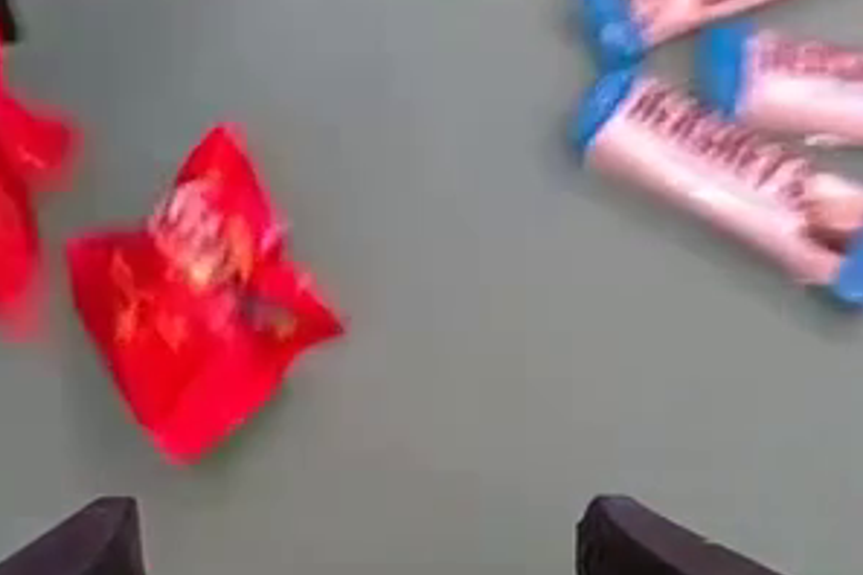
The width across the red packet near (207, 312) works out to 6 centimeters.
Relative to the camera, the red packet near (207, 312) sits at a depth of 25 centimeters.
